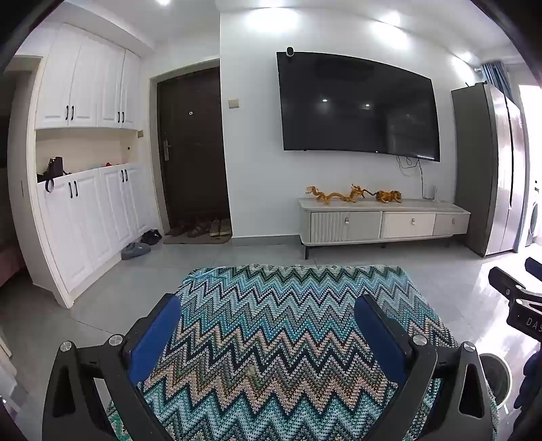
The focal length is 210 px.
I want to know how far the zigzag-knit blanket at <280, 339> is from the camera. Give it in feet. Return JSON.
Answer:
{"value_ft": 1.1}
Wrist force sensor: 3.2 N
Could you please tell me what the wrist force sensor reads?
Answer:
It reads 3.2 N.
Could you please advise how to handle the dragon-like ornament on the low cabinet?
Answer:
Please lift it gently with support under its body, avoiding any pressure on its thin parts.
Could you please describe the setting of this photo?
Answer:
It is a bright indoor living space with white walls and a grey floor, near a dark door.
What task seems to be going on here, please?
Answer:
Possibly handling or folding a zigzag-patterned cloth
